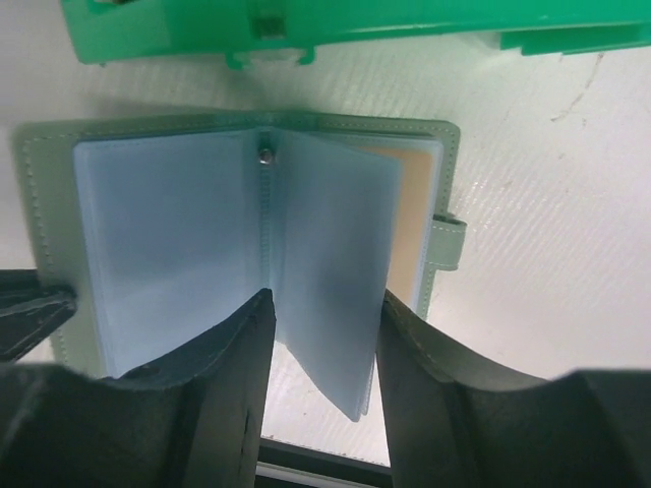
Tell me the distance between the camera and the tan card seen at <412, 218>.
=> 160 mm.
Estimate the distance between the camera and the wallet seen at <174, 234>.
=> 130 mm.
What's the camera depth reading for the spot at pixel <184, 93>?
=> 145 mm.
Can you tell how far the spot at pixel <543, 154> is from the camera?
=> 171 mm.
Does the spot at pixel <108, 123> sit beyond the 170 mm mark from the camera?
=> No.
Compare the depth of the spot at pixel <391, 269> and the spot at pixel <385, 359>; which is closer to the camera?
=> The spot at pixel <385, 359>.
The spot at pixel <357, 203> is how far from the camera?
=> 122 mm.
